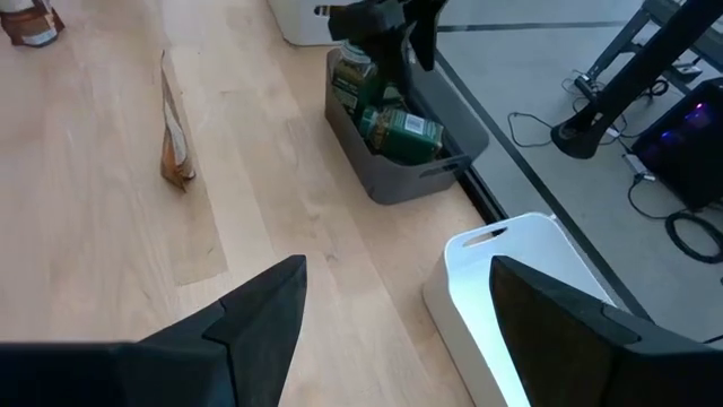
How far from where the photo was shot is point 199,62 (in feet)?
1.632

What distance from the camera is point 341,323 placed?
345mm

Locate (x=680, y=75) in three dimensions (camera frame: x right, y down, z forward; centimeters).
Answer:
(199.0, -81.5, 226.9)

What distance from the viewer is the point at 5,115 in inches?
15.21

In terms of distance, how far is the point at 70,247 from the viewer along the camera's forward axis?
1.077 ft

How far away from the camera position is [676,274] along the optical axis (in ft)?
5.342

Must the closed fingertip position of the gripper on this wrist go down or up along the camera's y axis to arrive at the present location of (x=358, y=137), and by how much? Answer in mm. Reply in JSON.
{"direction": "up", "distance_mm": 95}

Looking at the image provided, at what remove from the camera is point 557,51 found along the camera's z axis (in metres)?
2.629

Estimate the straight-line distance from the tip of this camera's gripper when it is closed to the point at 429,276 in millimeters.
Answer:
259

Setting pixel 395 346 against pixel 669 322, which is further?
pixel 669 322

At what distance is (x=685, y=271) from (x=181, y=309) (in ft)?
6.929

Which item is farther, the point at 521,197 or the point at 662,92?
the point at 662,92

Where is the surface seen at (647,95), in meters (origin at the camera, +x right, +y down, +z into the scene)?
(1.991, -0.767, 2.530)

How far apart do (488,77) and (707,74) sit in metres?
1.348

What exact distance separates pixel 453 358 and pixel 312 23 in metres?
0.485

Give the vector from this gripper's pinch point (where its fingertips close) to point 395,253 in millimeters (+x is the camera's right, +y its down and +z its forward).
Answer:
(25, 35, 291)

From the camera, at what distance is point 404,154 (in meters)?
0.457

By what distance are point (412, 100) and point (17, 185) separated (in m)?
0.448

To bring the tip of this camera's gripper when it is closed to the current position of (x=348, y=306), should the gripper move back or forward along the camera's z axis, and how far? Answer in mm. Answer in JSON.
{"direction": "forward", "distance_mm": 246}

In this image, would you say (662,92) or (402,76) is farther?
(662,92)

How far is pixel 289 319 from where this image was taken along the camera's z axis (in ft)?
0.288

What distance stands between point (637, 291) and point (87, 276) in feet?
6.147

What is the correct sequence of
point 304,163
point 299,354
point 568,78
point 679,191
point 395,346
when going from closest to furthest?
point 299,354, point 395,346, point 304,163, point 679,191, point 568,78

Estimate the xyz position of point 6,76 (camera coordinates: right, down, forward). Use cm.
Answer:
(-40.7, -14.7, 41.4)

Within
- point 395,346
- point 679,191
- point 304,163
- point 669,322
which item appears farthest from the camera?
point 679,191

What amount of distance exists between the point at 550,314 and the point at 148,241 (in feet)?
1.199

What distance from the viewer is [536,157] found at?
1885 mm
